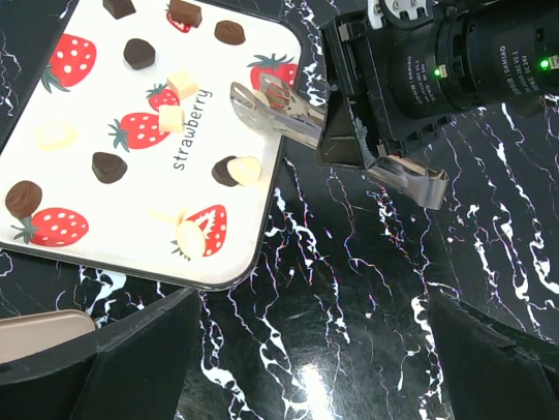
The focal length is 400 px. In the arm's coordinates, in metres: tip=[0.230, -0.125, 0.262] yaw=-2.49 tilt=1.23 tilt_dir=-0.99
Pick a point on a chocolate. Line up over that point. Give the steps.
Chocolate: at (25, 196)
Spot straight below the gripper: (264, 364)
Gap right in the picture ≈ -0.234 m
Gap up in the picture ≈ 0.145 m
Picture right, in the arm's axes = (cos(yaw), sin(yaw)) = (cos(-2.49), sin(-2.49)) = (-0.795, -0.606)
Picture up, in the arm's axes = (-sin(yaw), cos(yaw)) = (0.606, -0.795)
Move = gap right · picture right + gap up · picture up = -0.234 · (-0.795, -0.606) + 0.145 · (0.606, -0.795) = (0.274, 0.027) m
Target = tip + move = (0.230, -0.125) + (0.274, 0.027) = (0.504, -0.098) m
Length of the move = √(0.274² + 0.027²) = 0.275 m
Already lined up (within 0.02 m)? 0.275 ≥ 0.02, so no
